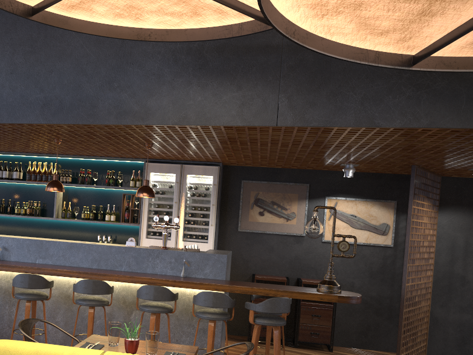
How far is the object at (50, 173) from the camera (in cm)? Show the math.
Opposite edges: (51, 162), (49, 181)
Actual size ≈ 32.1 cm
Size in pixels = sqrt((51 - 49)^2 + (181 - 162)^2) = 19 px
Focal length ≈ 540 px
Depth = focal length * actual size / size in pixels = 540 * 32.1 / 19 = 912.3 cm
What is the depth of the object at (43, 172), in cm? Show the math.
Opposite edges: (44, 162), (43, 181)
Actual size ≈ 32.2 cm
Size in pixels = sqrt((44 - 43)^2 + (181 - 162)^2) = 19 px
Depth = focal length * actual size / size in pixels = 540 * 32.2 / 19 = 915.2 cm
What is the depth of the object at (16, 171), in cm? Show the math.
Opposite edges: (16, 162), (16, 179)
Actual size ≈ 30.0 cm
Size in pixels = 179 - 162 = 17 px
Depth = focal length * actual size / size in pixels = 540 * 30.0 / 17 = 952.9 cm
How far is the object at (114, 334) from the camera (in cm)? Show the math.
Opposite edges: (114, 321), (113, 346)
Actual size ≈ 19.6 cm
Size in pixels = sqrt((114 - 113)^2 + (346 - 321)^2) = 25 px
Depth = focal length * actual size / size in pixels = 540 * 19.6 / 25 = 423.4 cm
